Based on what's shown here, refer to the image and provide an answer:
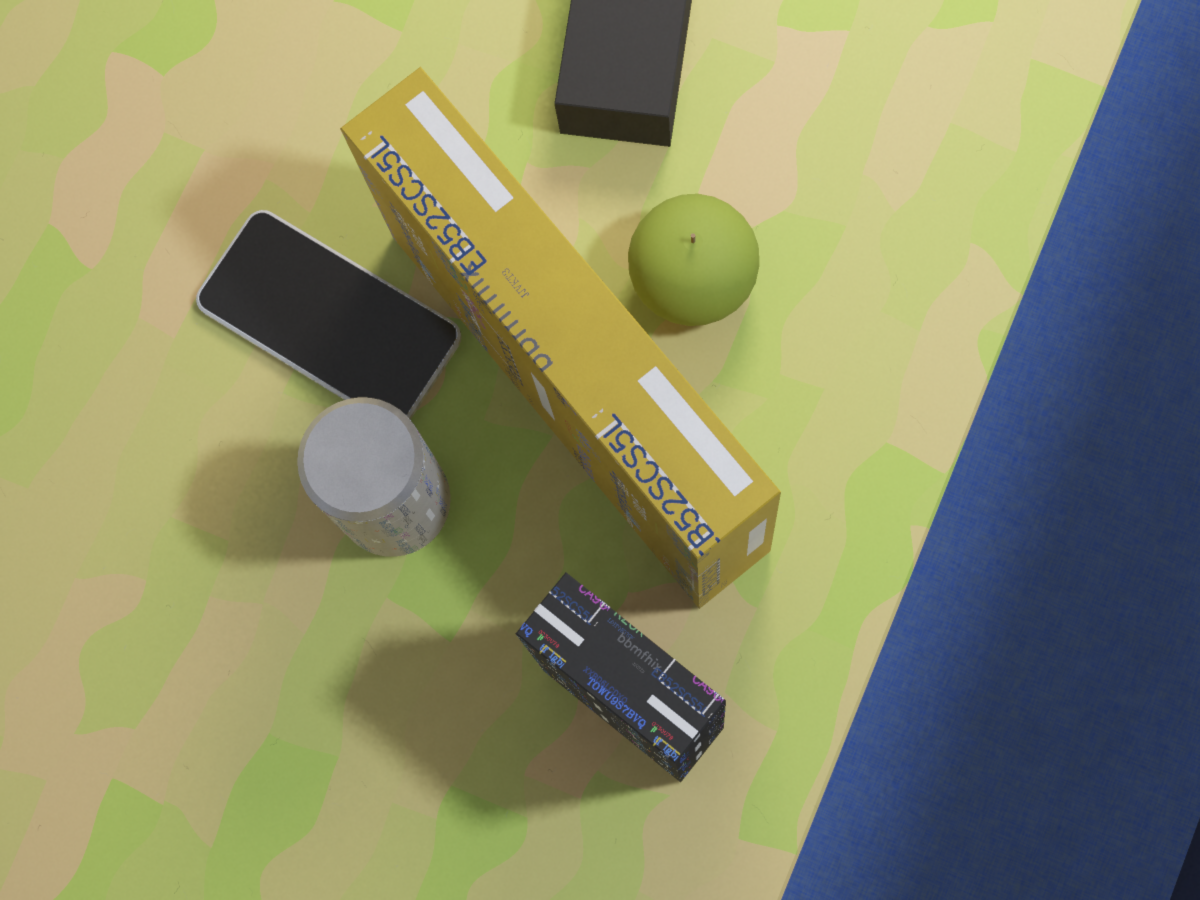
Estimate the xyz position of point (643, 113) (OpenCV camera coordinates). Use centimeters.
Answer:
(2.5, -19.3, 116.2)

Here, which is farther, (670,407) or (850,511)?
(850,511)

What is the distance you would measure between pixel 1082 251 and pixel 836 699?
3.300 feet

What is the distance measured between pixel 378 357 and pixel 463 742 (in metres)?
0.228

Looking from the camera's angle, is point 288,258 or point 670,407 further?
point 288,258

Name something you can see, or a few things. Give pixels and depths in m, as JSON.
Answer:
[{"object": "can", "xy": [374, 476], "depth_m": 1.050}, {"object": "box", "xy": [623, 677], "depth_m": 0.970}]

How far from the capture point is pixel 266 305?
3.911ft

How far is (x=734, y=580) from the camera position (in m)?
1.150

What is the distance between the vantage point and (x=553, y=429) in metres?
1.162

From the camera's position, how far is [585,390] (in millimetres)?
996

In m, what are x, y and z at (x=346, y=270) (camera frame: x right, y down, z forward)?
(-0.149, -0.106, 1.194)

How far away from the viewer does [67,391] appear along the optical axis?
1.196 m

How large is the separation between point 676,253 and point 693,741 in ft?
0.967

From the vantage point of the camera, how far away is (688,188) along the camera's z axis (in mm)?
1202

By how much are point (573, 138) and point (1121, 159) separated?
98.8 cm

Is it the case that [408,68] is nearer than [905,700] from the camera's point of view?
Yes

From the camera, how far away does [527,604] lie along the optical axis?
115.5cm

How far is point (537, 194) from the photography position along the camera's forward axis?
1.206m
